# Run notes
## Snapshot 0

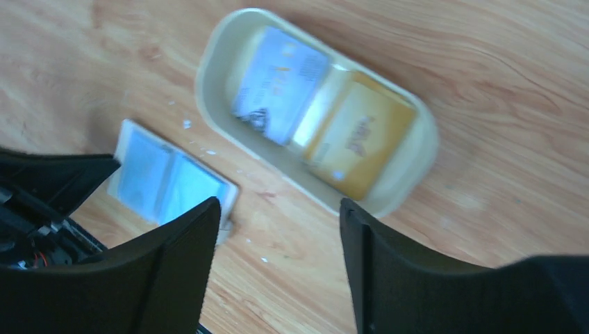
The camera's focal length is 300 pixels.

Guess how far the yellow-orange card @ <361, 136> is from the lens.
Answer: 242 mm
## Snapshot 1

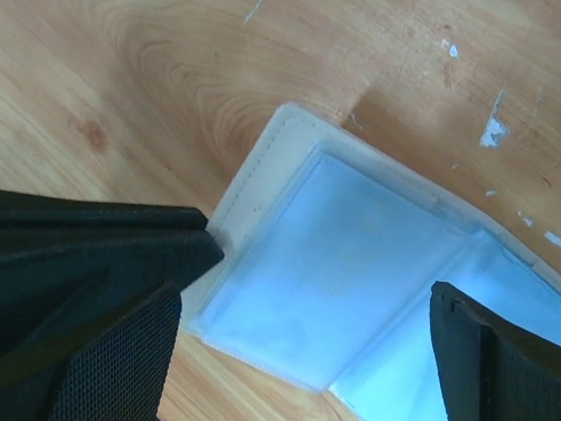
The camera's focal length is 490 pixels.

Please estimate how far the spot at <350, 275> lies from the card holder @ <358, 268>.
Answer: 4 mm
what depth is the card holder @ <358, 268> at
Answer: 164 mm
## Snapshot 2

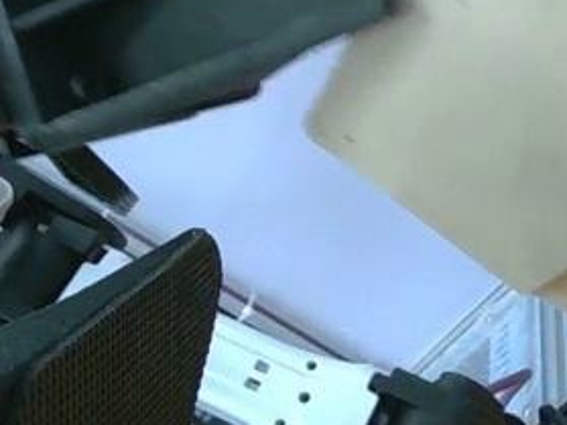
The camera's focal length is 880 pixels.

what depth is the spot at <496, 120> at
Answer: 144 mm
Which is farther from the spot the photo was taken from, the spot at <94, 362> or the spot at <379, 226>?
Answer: The spot at <379, 226>
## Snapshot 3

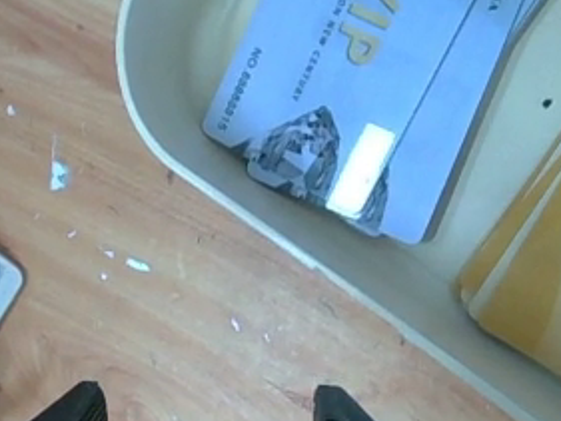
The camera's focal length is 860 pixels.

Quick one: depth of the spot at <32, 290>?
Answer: 289 mm
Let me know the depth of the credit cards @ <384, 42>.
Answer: 233 mm
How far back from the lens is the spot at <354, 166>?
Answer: 236 mm
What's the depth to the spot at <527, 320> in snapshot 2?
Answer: 717 mm
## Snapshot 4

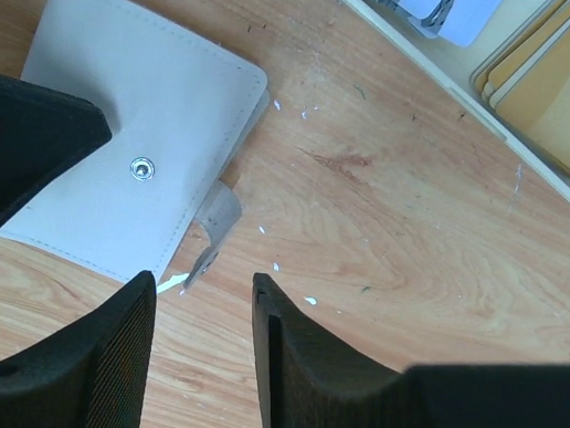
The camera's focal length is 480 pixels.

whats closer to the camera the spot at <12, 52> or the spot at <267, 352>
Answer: The spot at <267, 352>
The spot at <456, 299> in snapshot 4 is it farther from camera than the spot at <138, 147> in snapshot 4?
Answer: Yes
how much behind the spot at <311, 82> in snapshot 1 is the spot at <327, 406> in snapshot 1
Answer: 37 mm
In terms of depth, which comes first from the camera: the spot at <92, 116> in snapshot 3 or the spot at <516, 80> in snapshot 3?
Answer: The spot at <516, 80> in snapshot 3
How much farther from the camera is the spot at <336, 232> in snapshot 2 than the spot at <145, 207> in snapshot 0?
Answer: 442 mm
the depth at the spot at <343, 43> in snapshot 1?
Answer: 170 mm
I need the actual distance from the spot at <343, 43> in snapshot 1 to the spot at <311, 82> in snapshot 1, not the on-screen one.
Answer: 18 mm
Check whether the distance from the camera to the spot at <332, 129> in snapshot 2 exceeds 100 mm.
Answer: Yes
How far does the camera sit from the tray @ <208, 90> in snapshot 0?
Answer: 263 mm
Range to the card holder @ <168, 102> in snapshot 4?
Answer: 160 mm
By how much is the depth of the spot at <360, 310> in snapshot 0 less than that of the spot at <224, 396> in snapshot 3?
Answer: 159 mm
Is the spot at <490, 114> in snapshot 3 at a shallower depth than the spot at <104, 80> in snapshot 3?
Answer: Yes
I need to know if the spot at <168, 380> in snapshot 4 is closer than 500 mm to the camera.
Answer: Yes
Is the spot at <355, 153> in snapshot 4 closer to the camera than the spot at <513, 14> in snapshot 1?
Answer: No
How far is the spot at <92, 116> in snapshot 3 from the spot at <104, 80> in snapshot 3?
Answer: 12 mm
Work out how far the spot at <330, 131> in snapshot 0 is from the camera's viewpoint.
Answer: 252 mm
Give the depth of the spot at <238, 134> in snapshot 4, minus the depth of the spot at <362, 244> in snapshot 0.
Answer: 70 mm
